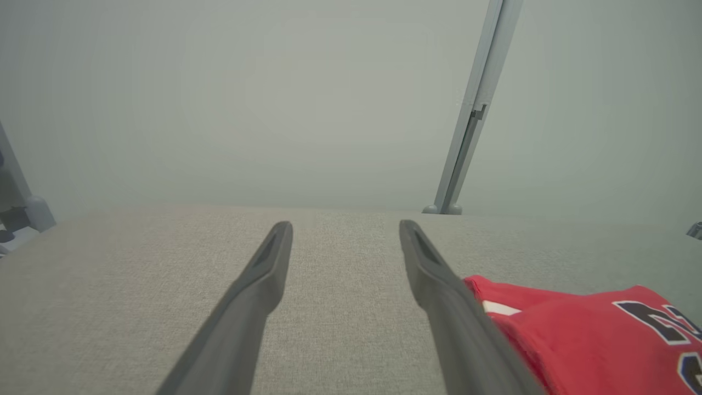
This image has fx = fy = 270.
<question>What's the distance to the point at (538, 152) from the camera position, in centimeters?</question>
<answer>69.2 centimeters.</answer>
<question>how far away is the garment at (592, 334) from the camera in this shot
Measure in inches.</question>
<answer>Maybe 6.8 inches.</answer>
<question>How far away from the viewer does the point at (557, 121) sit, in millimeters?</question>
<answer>657 millimeters or so.</answer>
